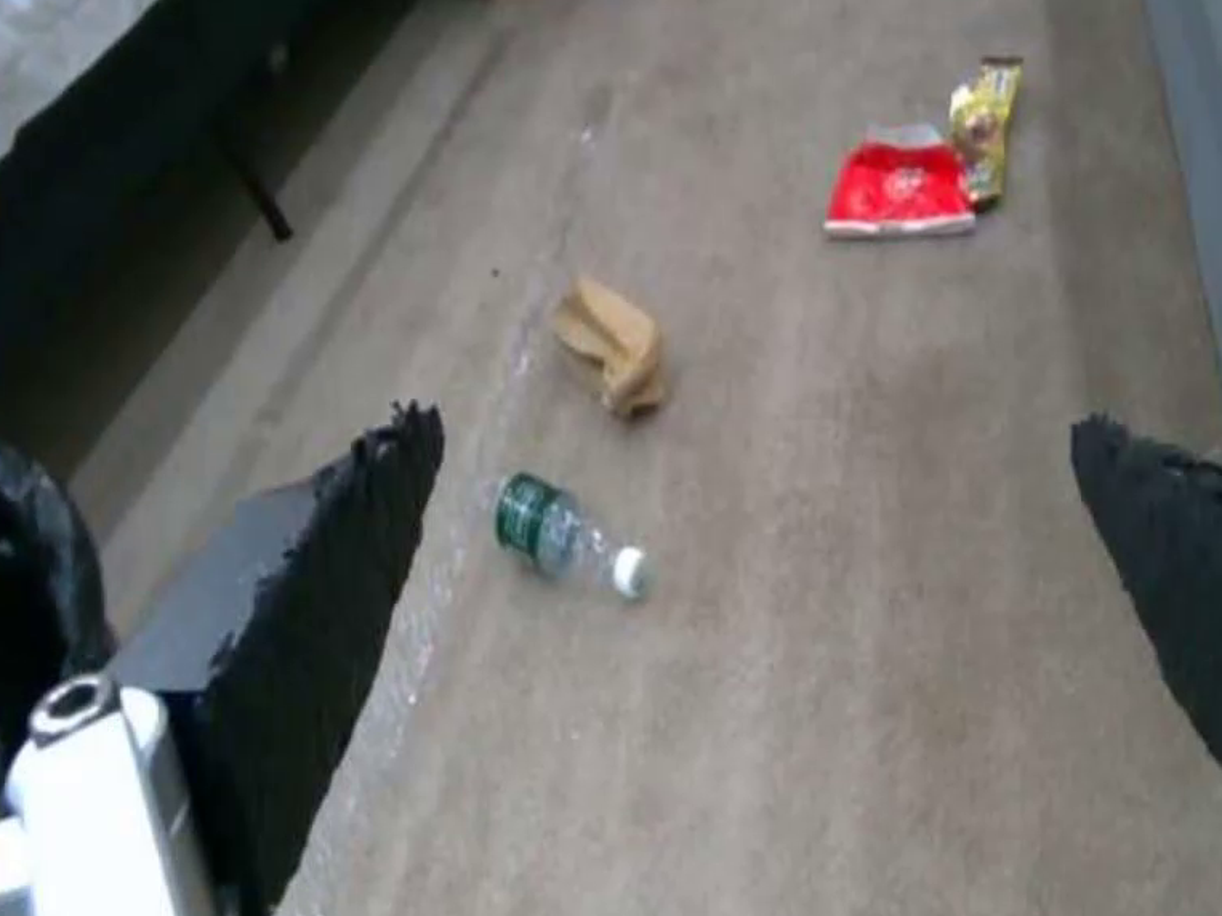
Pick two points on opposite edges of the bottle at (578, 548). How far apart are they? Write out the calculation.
Real size ≈ 15.8 cm
Endpoints: (497, 493), (644, 593)
Size in the image = √((644 − 497)² + (593 − 493)²) = 178 px
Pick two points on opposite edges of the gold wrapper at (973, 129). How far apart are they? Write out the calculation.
Real size ≈ 6.7 cm
Endpoints: (949, 126), (1006, 135)
Size in the image = √((1006 − 949)² + (135 − 126)²) = 58 px
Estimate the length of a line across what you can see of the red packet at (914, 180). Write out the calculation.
Real size ≈ 14.2 cm
Endpoints: (836, 183), (963, 179)
Size in the image = √((963 − 836)² + (183 − 179)²) = 127 px
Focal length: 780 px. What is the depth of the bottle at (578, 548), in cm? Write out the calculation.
Depth = focal length × real size / size in the image = 780 × 15.8 / 178 = 69.2 cm
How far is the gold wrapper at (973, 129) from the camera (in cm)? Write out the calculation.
Depth = focal length × real size / size in the image = 780 × 6.7 / 58 = 90.1 cm
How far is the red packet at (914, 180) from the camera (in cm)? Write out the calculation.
Depth = focal length × real size / size in the image = 780 × 14.2 / 127 = 87.2 cm
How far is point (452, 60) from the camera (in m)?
1.530
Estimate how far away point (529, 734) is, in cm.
66.1
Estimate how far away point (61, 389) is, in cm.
119.5
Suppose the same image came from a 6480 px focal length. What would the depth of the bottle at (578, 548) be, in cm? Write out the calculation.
Depth = focal length × real size / size in the image = 6480 × 15.8 / 178 = 575.2 cm
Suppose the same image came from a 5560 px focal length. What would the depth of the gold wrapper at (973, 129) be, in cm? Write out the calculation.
Depth = focal length × real size / size in the image = 5560 × 6.7 / 58 = 642.3 cm
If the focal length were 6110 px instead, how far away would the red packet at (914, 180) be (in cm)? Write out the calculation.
Depth = focal length × real size / size in the image = 6110 × 14.2 / 127 = 683.2 cm
